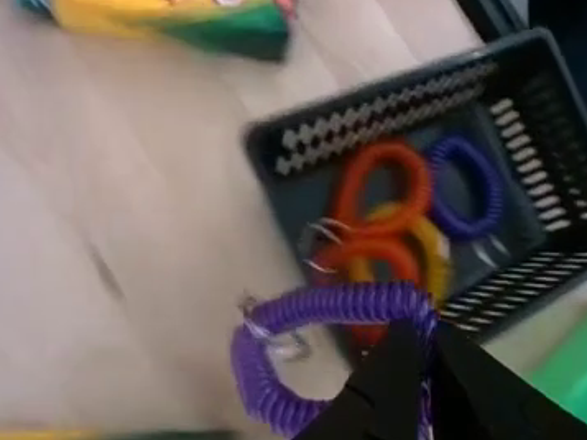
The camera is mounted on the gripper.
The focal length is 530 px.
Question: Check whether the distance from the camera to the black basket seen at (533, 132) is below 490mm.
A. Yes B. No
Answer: A

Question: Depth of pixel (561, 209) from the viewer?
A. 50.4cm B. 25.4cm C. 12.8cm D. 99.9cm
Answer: B

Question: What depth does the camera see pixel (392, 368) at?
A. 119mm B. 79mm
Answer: B

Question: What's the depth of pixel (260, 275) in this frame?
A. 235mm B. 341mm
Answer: A

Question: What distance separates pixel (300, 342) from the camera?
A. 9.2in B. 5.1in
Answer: A

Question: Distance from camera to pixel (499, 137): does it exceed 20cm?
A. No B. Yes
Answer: B

